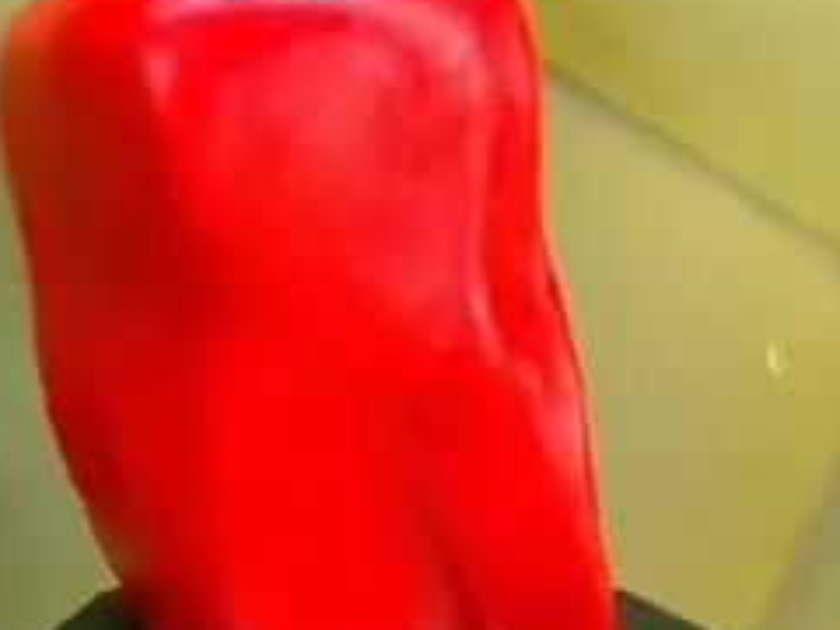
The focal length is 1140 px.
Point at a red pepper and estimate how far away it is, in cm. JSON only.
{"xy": [271, 82], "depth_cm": 7.1}
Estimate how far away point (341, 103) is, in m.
0.073
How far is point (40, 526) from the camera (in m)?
0.154
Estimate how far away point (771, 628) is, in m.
0.173
